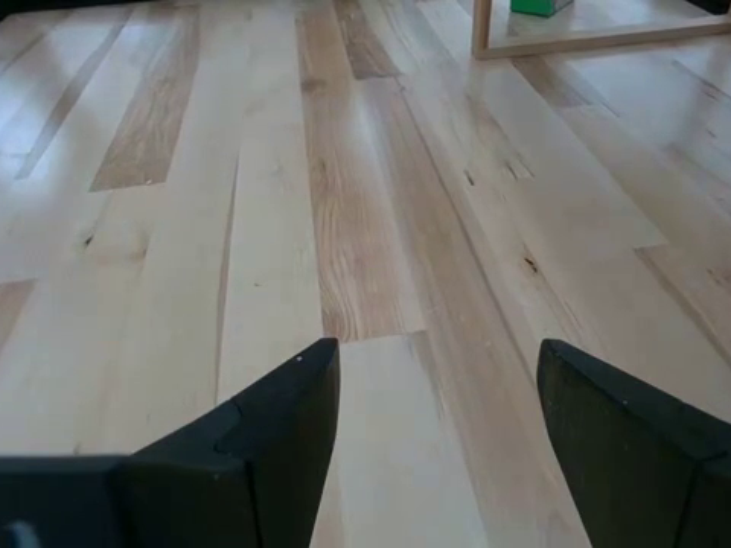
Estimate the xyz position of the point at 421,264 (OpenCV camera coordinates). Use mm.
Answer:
(28, -5, 243)

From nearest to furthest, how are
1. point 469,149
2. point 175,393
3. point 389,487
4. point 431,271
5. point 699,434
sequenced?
point 699,434, point 389,487, point 175,393, point 431,271, point 469,149

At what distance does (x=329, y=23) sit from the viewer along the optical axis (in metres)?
0.502

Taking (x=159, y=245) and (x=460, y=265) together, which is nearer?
(x=460, y=265)

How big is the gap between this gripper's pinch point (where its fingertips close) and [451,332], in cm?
10.5

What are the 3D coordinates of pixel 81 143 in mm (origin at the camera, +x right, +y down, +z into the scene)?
(-198, -91, 358)

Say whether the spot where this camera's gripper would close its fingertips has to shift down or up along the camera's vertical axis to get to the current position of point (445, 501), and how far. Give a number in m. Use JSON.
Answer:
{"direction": "down", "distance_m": 0.055}

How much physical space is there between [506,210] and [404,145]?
0.302ft

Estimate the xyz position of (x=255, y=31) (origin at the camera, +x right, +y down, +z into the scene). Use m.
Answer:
(-0.109, -0.243, 0.502)

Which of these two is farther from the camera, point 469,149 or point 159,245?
point 469,149

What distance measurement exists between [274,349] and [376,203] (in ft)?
0.363

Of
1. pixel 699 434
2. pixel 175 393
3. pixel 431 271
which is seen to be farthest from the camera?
pixel 431 271

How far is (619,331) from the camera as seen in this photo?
0.203m

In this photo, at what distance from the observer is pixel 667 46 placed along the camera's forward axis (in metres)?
0.410

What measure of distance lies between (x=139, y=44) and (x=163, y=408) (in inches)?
16.97

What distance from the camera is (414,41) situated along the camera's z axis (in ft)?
1.480

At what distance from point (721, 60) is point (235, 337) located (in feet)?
1.435

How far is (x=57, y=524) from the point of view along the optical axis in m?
0.038

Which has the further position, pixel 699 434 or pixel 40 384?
pixel 40 384

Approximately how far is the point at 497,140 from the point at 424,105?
0.070 metres

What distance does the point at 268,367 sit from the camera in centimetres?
20.6

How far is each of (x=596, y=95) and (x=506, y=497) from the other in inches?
12.32

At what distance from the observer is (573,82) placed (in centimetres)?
37.3

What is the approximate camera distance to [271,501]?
67 mm

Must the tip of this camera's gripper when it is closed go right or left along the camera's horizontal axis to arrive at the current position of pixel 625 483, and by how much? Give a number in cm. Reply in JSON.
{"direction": "right", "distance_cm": 2.1}

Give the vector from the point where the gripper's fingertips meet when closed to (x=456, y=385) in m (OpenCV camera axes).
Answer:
(0.018, 0.024, 0.084)

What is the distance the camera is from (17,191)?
31.8cm
